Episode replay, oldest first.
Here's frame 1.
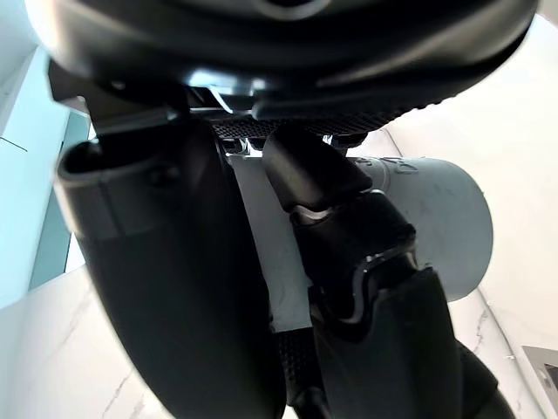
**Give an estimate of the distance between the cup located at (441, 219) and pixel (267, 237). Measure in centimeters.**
Roughly 6.5 centimeters.

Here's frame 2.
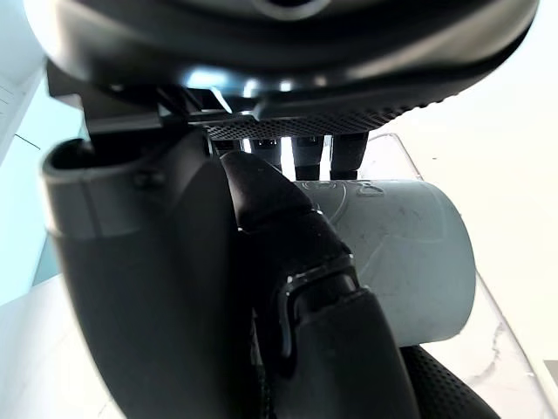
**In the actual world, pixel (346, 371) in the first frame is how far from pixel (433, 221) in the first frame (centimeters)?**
Roughly 6.2 centimeters.

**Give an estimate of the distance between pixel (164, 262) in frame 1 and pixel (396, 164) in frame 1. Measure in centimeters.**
Roughly 9.2 centimeters.

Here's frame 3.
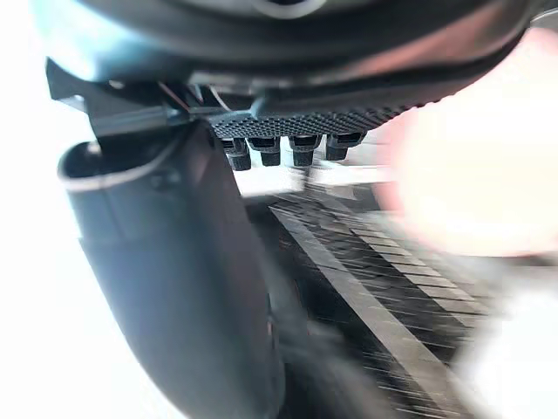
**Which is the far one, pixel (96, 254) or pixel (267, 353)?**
Pixel (267, 353).

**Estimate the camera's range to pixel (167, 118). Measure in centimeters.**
Roughly 4.7 centimeters.

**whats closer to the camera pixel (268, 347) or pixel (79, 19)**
Pixel (79, 19).

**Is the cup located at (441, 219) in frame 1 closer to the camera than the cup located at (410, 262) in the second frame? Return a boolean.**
False

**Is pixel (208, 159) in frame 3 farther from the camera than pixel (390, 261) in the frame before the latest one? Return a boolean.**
False

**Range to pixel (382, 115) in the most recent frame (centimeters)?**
Roughly 6.6 centimeters.

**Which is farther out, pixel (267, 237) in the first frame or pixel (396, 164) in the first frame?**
Pixel (396, 164) in the first frame.

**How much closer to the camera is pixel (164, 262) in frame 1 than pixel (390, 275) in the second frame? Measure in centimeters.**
2.7 centimeters.

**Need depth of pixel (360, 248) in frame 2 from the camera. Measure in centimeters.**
Roughly 7.8 centimeters.

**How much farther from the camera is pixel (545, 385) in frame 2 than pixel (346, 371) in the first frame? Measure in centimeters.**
38.0 centimeters.

